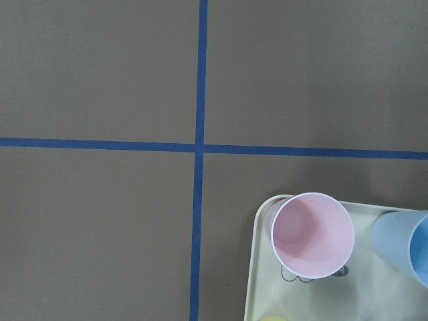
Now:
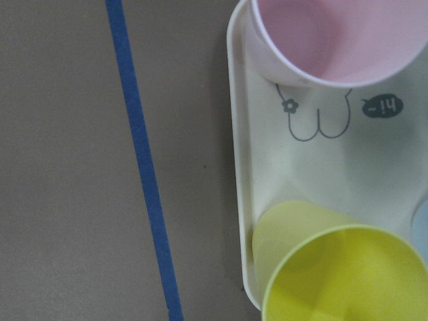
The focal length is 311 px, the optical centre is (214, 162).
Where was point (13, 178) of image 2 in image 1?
[118, 271]
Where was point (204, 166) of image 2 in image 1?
[228, 285]
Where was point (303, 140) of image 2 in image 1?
[288, 281]
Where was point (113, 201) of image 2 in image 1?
[171, 296]
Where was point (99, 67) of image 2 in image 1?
[182, 218]
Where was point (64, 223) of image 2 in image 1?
[140, 303]
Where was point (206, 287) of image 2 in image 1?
out of view
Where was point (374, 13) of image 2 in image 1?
[331, 230]
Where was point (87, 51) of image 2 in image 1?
[178, 208]
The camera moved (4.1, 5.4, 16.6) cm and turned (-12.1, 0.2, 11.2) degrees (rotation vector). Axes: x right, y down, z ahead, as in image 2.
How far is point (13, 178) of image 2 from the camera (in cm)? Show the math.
Match in image 1: (118, 271)
Lens distortion: small
With the camera's turn undone = (118, 271) rotated by (12.1, -0.2, -11.2) degrees = (138, 217)
Parallax in x = 138 - 13 = 125 px
Pixels from centre = 138 - 214 = -76 px
Depth = (focal length * move right - pixels from centre * move ahead) / parallax = (311 * 4.1 - (-76) * 16.6) / 125 = (1275.1 - (-1261.6)) / 125 = 2536.7 / 125 = 20.3 cm
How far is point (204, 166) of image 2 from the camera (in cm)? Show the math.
Match in image 1: (228, 285)
Lens distortion: small
With the camera's turn undone = (228, 285) rotated by (12.1, -0.2, -11.2) degrees = (242, 210)
Parallax in y = 210 - 166 = 44 px
Pixels from centre = 210 - 162 = 48 px
Depth = (focal length * move down - pixels from centre * move ahead) / parallax = (311 * 5.4 - 48 * 16.6) / 44 = (1679.4 - 796.8) / 44 = 882.6 / 44 = 20.1 cm
